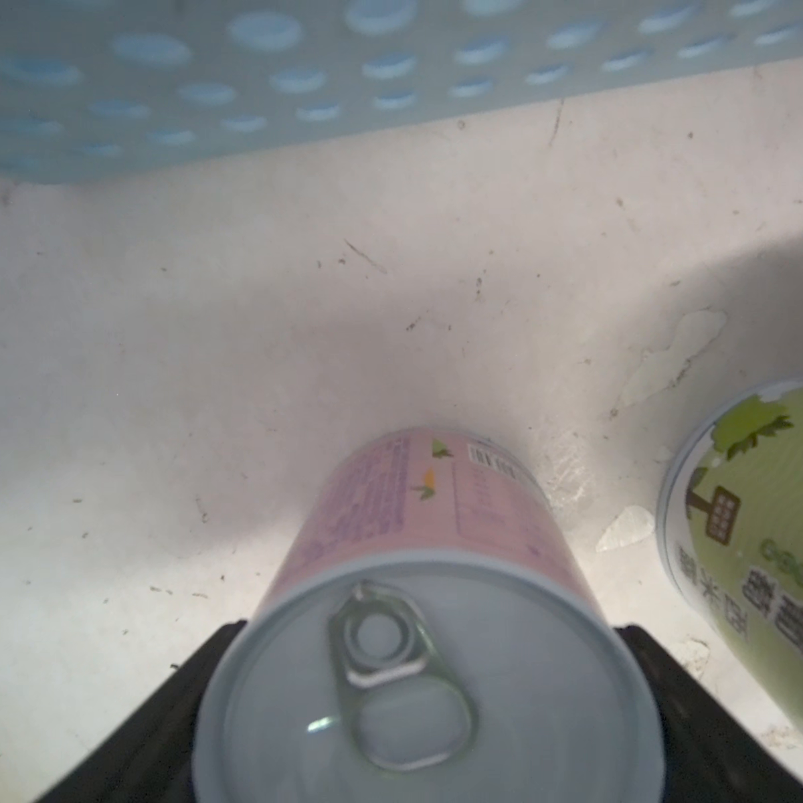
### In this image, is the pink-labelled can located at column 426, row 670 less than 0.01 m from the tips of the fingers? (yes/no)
no

